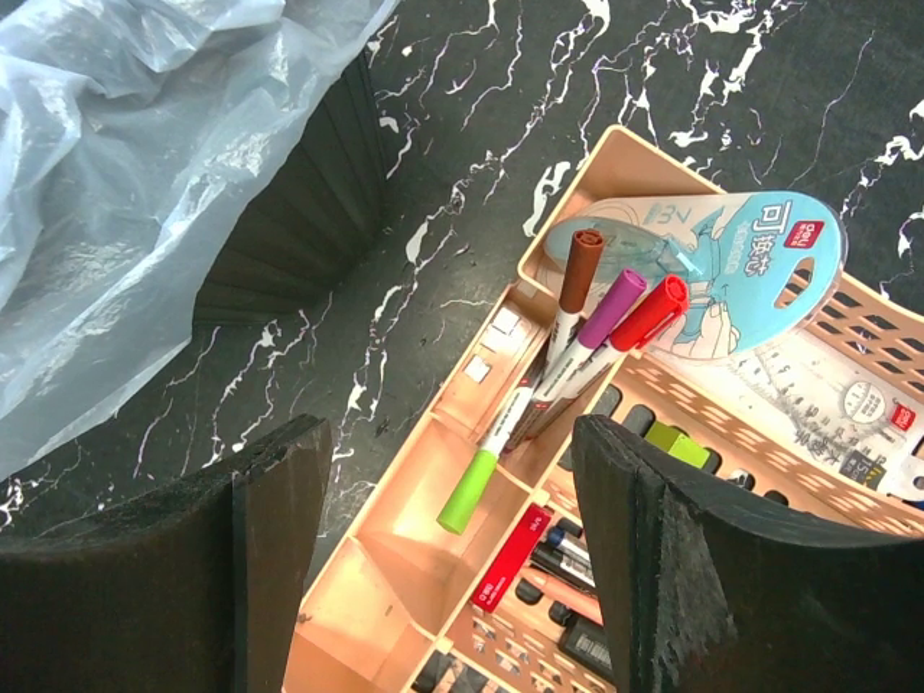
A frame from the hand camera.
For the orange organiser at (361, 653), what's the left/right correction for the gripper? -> left: 5.3 centimetres
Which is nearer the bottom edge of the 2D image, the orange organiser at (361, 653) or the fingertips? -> the orange organiser at (361, 653)
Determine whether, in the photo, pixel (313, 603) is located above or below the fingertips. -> below
